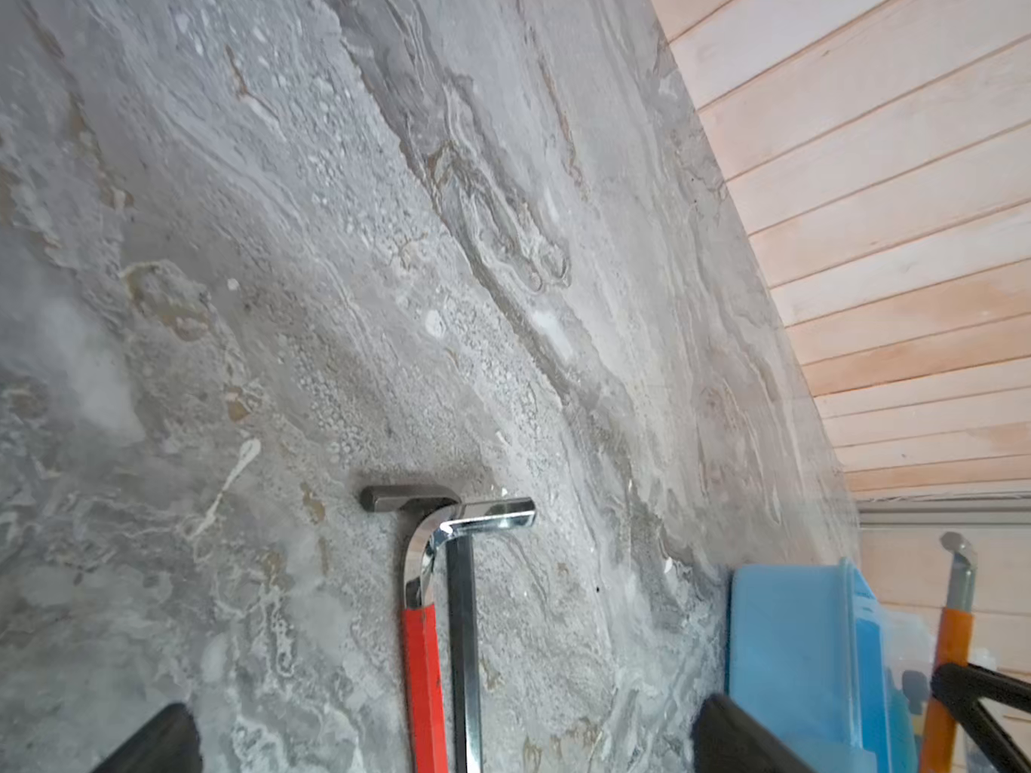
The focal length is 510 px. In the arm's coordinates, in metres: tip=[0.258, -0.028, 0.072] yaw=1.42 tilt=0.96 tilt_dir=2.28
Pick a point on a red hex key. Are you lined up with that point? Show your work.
Red hex key: at (423, 677)
Going straight down, the gripper lands at: (278, 672)
Gap right in the picture ≈ 0.048 m
Gap up in the picture ≈ -0.008 m
Picture right, in the arm's axes = (cos(yaw), sin(yaw)) = (cos(1.42), sin(1.42)) = (0.150, 0.989)
Picture up, in the arm's axes = (-sin(yaw), cos(yaw)) = (-0.989, 0.150)
Move = gap right × picture right + gap up × picture up = 0.048 × (0.150, 0.989) + (-0.008) × (-0.989, 0.150) = (0.015, 0.046) m
Target = tip + move = (0.258, -0.028) + (0.015, 0.046) = (0.273, 0.018) m
Distance to move = √(0.015² + 0.046²) = 0.048 m
Lined up (within 0.02 m)? 0.048 ≥ 0.02, so no
